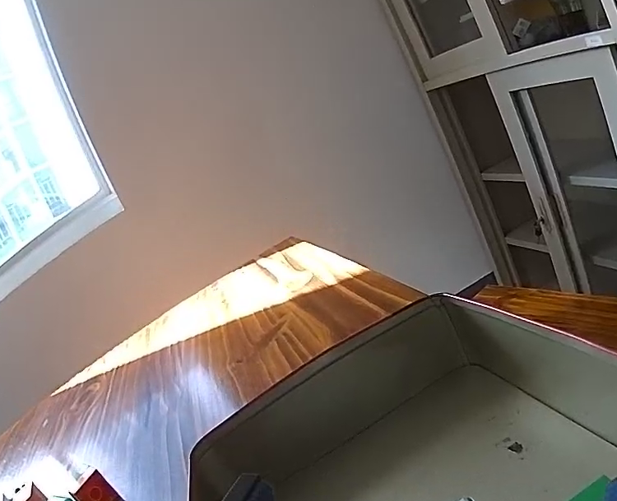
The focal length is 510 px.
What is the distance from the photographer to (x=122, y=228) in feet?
4.607

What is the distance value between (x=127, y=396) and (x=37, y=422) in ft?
1.046

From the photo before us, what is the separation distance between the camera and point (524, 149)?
1220 mm

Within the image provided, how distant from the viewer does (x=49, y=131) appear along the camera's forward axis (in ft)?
4.662

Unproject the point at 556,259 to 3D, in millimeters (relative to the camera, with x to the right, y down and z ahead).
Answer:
(688, 10, 1306)

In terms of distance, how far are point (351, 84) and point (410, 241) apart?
53.2cm

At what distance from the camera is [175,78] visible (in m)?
1.394

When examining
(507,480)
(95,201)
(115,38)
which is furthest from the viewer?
(95,201)

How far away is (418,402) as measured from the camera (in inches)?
11.58

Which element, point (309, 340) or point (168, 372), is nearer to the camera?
point (309, 340)

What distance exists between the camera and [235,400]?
1.437ft

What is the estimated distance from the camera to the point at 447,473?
227 millimetres

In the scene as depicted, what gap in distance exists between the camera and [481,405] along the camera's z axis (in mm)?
260

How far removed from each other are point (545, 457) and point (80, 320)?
143.7 cm

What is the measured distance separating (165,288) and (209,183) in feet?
1.044

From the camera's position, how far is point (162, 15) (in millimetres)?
1364

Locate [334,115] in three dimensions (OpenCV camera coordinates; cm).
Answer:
(6.3, -40.6, 149.5)

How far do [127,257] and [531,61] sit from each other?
1.163 metres

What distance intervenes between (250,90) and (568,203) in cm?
94.2

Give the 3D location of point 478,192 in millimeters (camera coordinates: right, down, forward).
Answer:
(543, -199, 1590)

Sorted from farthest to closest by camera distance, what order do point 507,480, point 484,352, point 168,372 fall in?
point 168,372 → point 484,352 → point 507,480

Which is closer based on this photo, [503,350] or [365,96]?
[503,350]

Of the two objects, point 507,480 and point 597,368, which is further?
point 507,480
